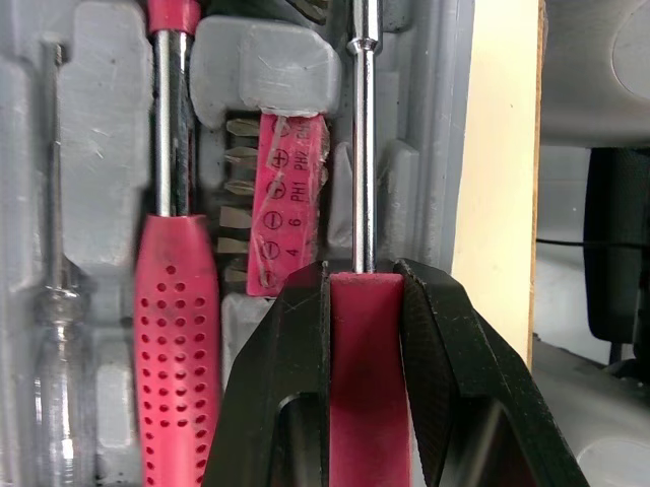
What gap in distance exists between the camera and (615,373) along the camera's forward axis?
0.257 meters

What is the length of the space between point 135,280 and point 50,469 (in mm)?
59

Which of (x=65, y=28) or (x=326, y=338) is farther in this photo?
(x=65, y=28)

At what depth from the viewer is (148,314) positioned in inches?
4.02

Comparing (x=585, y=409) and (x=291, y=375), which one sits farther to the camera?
(x=585, y=409)

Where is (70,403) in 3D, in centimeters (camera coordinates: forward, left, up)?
(10.9, 7.1, -4.3)

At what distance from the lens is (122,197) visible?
10.0cm

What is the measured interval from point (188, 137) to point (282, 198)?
0.093 ft

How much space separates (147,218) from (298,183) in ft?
0.126

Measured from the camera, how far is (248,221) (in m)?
0.106

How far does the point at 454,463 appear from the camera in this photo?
63 millimetres

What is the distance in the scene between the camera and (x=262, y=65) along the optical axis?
0.320ft

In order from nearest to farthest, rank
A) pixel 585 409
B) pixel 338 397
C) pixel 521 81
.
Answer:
pixel 338 397, pixel 521 81, pixel 585 409

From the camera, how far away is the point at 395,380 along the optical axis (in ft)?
0.280

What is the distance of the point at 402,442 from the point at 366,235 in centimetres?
4.8

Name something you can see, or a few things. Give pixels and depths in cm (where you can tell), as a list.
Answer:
- pink bit holder [288,193]: 10.3 cm
- red-handled screwdriver [363,153]: 10.1 cm
- small clear screwdriver [56,335]

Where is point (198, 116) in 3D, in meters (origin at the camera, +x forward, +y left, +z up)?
(0.100, 0.032, 0.033)

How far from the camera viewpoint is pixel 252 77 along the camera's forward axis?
9.8 cm
